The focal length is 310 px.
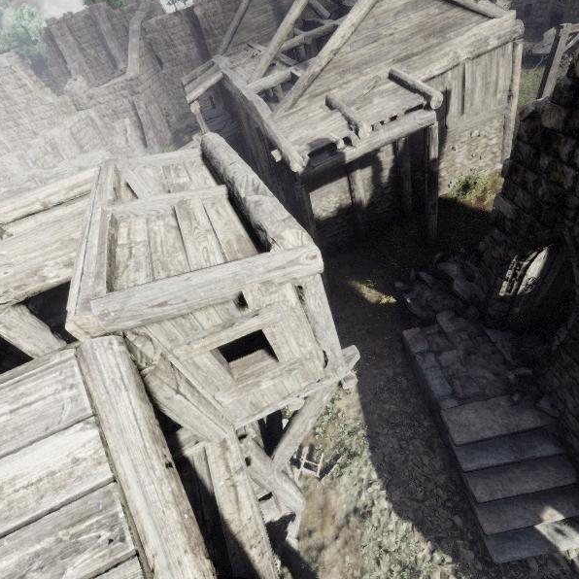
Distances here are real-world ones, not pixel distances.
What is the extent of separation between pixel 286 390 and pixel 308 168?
6657 millimetres

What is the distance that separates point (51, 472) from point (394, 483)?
27.3 feet

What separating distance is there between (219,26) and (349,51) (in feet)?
73.4

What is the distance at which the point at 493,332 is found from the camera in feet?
29.7

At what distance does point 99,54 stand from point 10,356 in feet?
119

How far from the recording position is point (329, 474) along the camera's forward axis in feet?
28.8

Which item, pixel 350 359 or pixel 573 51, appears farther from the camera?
pixel 573 51

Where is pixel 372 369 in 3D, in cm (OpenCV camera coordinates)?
(280, 271, 1040)

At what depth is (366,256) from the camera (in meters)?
13.4

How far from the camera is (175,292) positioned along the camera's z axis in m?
3.15

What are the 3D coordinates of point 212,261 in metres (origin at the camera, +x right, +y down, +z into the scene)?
(-0.92, -0.33, 3.73)

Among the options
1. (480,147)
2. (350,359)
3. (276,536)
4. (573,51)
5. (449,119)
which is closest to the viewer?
(350,359)

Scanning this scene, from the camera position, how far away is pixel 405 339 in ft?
31.7

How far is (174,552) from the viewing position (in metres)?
2.39

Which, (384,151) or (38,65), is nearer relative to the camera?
(384,151)

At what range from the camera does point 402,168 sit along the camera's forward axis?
1230 cm

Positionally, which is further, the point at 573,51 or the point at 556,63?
the point at 573,51

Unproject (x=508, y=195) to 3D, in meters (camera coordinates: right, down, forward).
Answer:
(4.97, -2.12, 7.01)

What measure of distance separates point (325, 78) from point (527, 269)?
8123mm

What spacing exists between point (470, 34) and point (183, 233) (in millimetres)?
12337

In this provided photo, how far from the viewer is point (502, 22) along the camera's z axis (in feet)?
34.1

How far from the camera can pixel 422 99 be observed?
914cm

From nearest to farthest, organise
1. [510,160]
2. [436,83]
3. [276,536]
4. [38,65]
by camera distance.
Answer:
[510,160]
[276,536]
[436,83]
[38,65]
